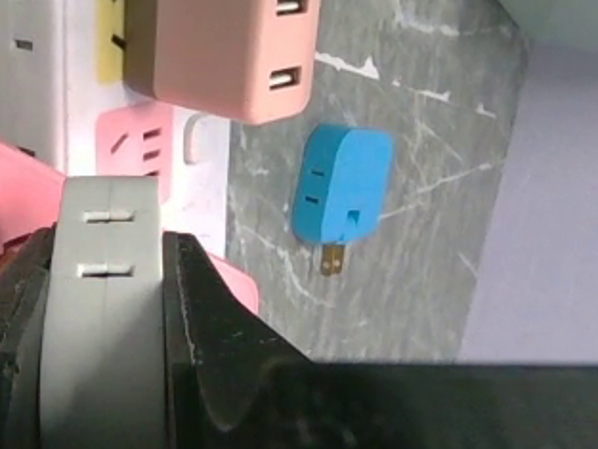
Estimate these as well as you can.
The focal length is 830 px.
For my depth test, please say which of pixel (373, 283) and pixel (266, 308) is the farther object.
a) pixel (373, 283)
b) pixel (266, 308)
Answer:
a) pixel (373, 283)
I need to know if pixel (83, 136) is closer than 30 cm to the camera.
a) Yes
b) No
Answer:
a) Yes
Determine the additional camera distance of pixel (476, 297) over pixel (384, 277).
a) 18.7 cm
b) 28.0 cm
Answer:
a) 18.7 cm
Depth check: which is nearer the camera, pixel (69, 434) or pixel (350, 4)?
a) pixel (350, 4)
b) pixel (69, 434)
Answer:
b) pixel (69, 434)
Tell me the distance between pixel (350, 4) and pixel (373, 283).
a) 38.6 cm
b) 56.9 cm
c) 17.8 cm
d) 26.2 cm
Answer:
c) 17.8 cm
